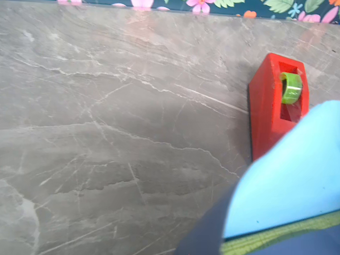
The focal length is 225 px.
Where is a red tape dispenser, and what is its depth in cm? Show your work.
Location: (278, 103)
Endpoints: (249, 107), (309, 104)
Size in pixels = √((309 − 249)² + (107 − 104)²) = 60 px
Physical size ≈ 8.0 cm
Distance = focal length × physical size / size in pixels = 225 × 8.0 / 60 = 30.0 cm
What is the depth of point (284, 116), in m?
0.29
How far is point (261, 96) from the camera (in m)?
0.32
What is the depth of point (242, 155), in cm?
30.5
